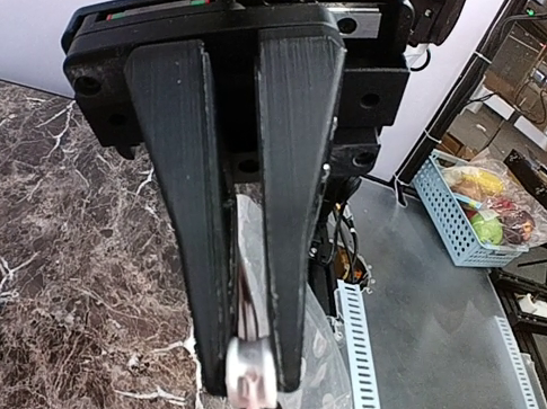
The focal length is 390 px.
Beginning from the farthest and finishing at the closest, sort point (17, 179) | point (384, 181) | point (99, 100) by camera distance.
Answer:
point (384, 181) > point (17, 179) > point (99, 100)

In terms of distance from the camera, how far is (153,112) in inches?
3.17

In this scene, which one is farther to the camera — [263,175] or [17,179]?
[17,179]

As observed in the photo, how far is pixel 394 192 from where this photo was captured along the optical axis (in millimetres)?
844

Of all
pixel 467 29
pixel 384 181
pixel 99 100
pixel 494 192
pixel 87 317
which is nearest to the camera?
pixel 99 100

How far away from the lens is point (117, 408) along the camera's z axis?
30.7 cm

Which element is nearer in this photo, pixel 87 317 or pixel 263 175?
pixel 263 175

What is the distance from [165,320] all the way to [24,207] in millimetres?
237

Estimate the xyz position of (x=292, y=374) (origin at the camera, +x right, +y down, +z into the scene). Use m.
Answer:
(0.004, 0.034, 0.073)

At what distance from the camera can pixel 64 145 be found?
0.539 metres

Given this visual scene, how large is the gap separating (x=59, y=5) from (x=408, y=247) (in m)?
0.809

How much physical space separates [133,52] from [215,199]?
42 millimetres

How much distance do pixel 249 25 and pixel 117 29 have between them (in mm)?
35

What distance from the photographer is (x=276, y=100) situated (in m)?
0.080

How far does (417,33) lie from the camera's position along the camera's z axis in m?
0.386

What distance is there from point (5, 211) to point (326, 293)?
0.445m

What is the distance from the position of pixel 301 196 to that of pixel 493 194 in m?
0.799

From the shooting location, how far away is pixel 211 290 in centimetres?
7.5

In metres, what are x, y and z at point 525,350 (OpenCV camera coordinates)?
(0.502, 0.284, 0.619)

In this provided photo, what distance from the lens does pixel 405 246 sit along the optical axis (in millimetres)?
703

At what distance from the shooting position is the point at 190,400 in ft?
1.130

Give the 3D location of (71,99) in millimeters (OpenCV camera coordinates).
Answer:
(-373, -198, 635)

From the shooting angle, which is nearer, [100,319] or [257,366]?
[257,366]
